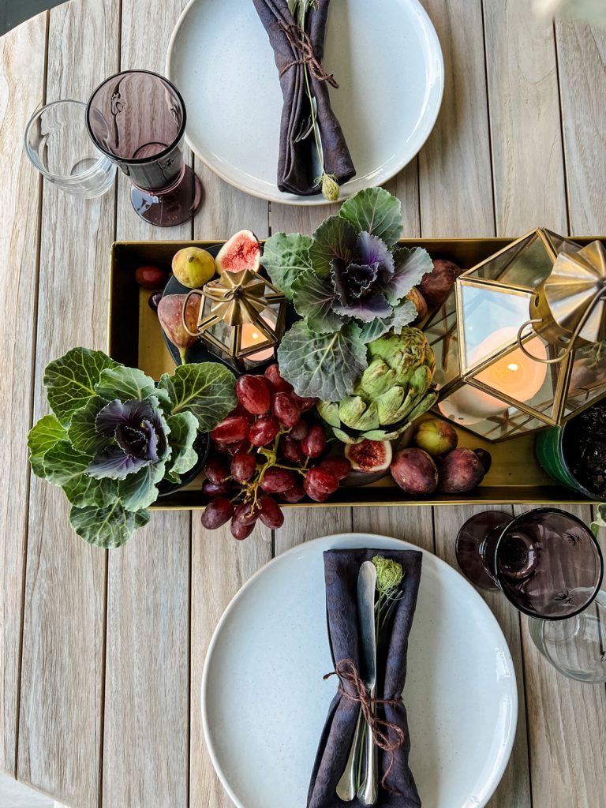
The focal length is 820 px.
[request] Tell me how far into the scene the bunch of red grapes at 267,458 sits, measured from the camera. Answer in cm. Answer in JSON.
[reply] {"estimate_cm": 66.4}
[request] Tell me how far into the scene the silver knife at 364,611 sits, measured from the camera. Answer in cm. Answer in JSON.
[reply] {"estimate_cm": 70.4}
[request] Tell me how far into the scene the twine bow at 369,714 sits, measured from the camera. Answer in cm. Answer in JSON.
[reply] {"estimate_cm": 67.9}
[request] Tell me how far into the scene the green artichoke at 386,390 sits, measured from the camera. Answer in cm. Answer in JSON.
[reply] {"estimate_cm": 60.1}
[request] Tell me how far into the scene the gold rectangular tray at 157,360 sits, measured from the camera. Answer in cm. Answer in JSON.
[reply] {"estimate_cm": 76.3}
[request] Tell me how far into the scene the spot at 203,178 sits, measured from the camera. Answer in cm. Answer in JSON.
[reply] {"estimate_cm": 79.4}
